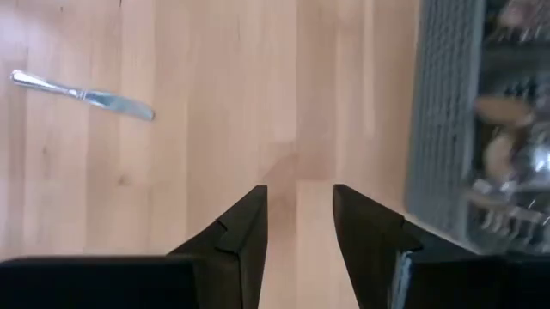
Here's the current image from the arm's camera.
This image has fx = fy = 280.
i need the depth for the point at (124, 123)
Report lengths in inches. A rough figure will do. 15 in.
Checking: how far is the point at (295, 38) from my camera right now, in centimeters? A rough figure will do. 35 cm.
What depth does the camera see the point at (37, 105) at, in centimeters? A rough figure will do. 39 cm.
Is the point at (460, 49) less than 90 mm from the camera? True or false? False.
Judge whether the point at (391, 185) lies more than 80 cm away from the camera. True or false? False.
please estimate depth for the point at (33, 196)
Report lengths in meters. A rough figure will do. 0.38 m.
